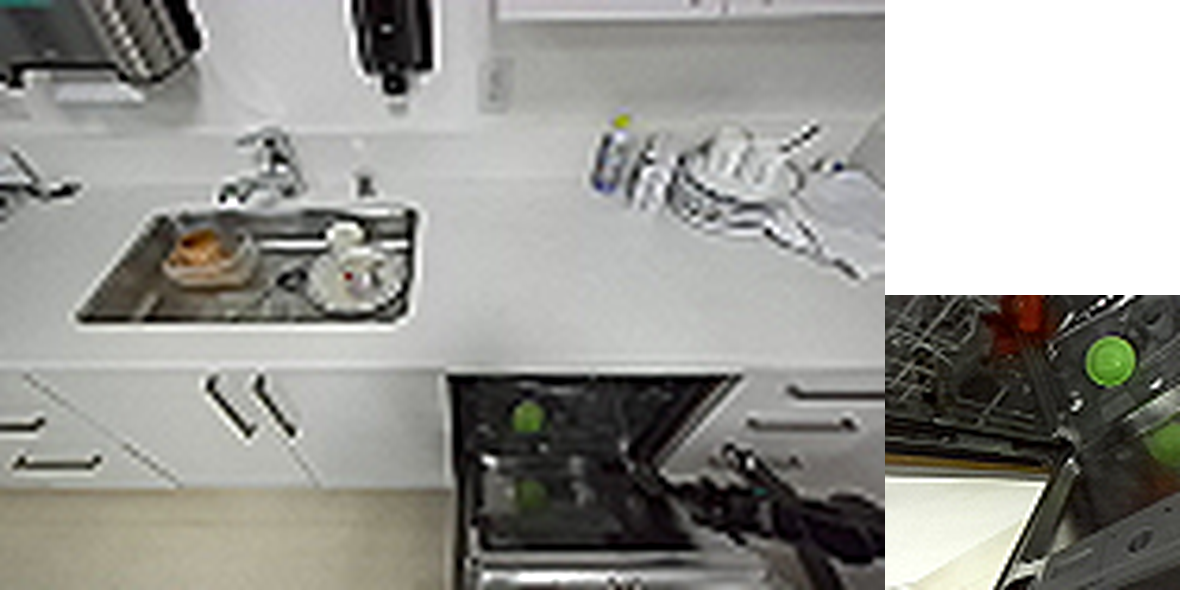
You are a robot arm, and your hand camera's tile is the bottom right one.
(1) Depth of the grey rectangular dispenser lid @ x=1125, y=558 from the viewer? Answer in a sentence.
Solution: The camera is 28.6 cm from the grey rectangular dispenser lid @ x=1125, y=558.
(2) How far is the surface at x=1032, y=322 from me, looking through this camera? Tell me briefly.
Solution: Looks like 77.2 cm.
(3) Where along the depth axis is the round bright-green cap @ x=1107, y=360, counting from the camera? Answer in a sentence.
Solution: The depth is 60.1 cm.
(4) Depth check: which is nearer the camera, the surface at x=1167, y=371 or the surface at x=1051, y=416? Answer in a sentence.
Solution: I'd say the surface at x=1167, y=371.
